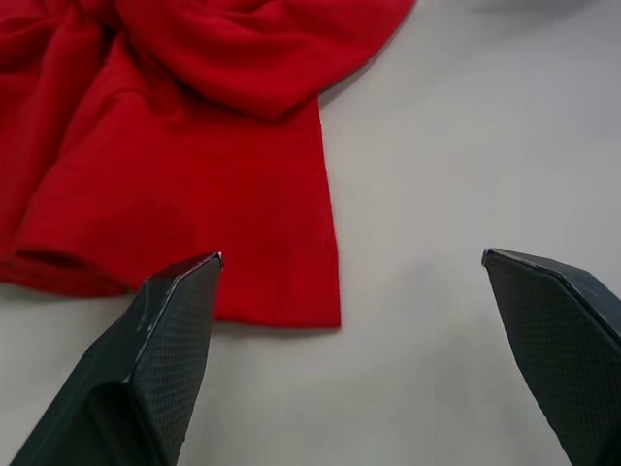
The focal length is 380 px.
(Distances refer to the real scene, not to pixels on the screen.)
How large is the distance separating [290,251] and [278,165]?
0.047m

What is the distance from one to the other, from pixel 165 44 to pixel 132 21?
16 millimetres

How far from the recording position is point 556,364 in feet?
0.234

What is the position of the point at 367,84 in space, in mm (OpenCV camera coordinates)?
(27, -68, 179)

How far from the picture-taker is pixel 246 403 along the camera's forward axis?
0.342 ft

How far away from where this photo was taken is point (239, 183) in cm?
15.8

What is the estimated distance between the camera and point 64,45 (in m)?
0.175

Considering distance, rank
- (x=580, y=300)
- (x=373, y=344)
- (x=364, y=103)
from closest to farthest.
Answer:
(x=580, y=300), (x=373, y=344), (x=364, y=103)

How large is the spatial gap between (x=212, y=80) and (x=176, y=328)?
140 mm

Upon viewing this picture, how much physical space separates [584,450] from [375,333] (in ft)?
0.182

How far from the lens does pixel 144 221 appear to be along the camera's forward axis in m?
0.121

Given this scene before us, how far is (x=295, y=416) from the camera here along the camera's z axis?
10.3cm

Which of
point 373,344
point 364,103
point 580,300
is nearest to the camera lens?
point 580,300

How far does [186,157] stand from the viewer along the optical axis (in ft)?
0.538

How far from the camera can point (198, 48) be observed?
178 mm

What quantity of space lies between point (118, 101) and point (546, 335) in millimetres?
166

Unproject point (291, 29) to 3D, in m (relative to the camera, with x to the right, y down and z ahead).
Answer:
(-0.009, -0.102, 0.193)

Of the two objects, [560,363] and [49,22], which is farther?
[49,22]

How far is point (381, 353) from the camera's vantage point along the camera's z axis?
10.8 cm

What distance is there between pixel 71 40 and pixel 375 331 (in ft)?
0.611

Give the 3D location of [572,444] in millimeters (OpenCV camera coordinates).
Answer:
(47, 38, 68)

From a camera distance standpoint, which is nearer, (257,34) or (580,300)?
(580,300)

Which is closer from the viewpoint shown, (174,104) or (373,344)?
(373,344)
